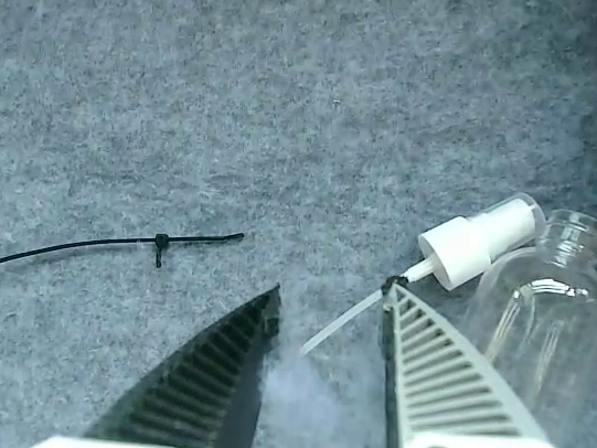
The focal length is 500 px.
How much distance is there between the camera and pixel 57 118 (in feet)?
0.73

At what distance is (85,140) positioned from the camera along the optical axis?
0.22m

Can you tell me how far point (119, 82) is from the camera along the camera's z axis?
0.22 metres

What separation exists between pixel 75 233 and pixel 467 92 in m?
0.17

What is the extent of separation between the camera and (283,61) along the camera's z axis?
8.42 inches

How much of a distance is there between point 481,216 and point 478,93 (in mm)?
55

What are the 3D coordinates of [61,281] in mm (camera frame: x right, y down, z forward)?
(-100, 25, 211)

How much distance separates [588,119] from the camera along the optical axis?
19.4 cm

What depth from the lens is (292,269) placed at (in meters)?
0.20

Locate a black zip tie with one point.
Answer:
(162,241)

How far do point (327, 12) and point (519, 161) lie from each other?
0.10 m

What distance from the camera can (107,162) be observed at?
0.22m

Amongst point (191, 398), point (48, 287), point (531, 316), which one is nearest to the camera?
point (191, 398)

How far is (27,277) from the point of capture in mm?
213

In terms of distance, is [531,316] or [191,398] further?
[531,316]

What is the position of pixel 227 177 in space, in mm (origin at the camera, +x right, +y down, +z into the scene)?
(-30, -20, 209)

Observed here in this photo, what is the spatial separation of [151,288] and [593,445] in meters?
0.17

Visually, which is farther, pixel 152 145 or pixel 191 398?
pixel 152 145
